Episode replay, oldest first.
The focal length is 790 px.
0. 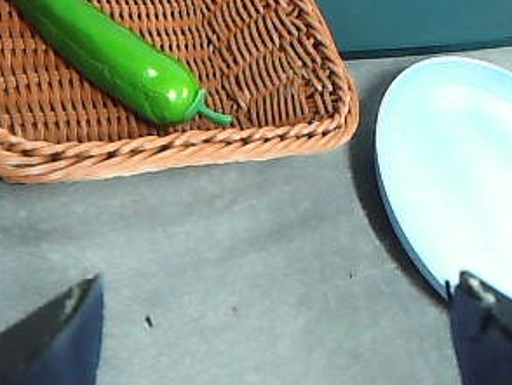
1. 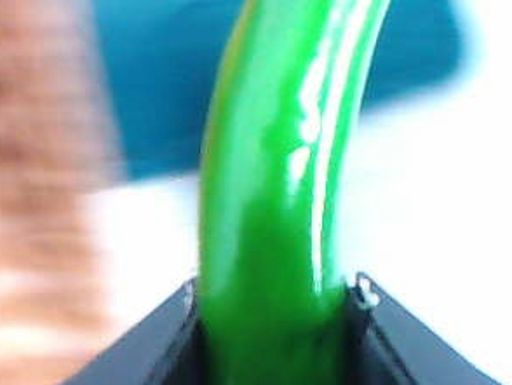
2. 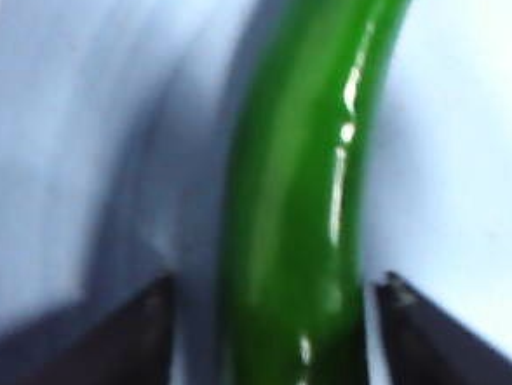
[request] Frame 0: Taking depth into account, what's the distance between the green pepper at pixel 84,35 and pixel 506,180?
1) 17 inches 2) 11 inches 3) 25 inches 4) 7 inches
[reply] 2) 11 inches
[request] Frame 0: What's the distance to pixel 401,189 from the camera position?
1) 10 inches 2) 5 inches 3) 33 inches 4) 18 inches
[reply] 4) 18 inches
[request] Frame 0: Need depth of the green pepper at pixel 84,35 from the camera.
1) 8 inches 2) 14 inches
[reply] 2) 14 inches
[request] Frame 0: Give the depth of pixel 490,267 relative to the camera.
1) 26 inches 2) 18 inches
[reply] 2) 18 inches
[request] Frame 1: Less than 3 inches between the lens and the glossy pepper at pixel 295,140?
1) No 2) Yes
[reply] 1) No
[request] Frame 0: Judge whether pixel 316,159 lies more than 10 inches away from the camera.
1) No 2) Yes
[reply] 2) Yes
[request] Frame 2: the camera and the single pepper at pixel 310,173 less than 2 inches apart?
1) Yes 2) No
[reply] 2) No
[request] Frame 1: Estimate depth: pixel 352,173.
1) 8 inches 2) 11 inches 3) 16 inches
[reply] 3) 16 inches
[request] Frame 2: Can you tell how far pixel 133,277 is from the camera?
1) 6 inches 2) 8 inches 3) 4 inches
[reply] 1) 6 inches
